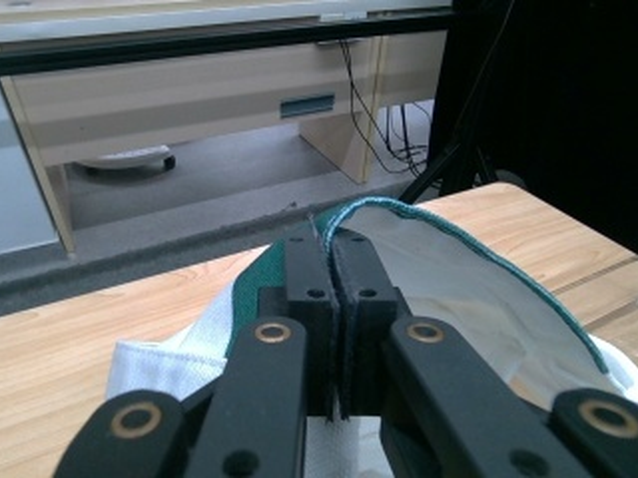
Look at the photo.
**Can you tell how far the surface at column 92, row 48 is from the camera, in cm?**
84.8 centimetres

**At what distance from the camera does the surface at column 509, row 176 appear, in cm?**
168.5 centimetres

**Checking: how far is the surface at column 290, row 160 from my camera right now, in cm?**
203.4 centimetres

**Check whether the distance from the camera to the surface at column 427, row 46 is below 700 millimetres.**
nope

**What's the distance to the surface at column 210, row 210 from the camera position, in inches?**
65.5 inches

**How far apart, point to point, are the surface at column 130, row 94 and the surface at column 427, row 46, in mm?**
1094 millimetres

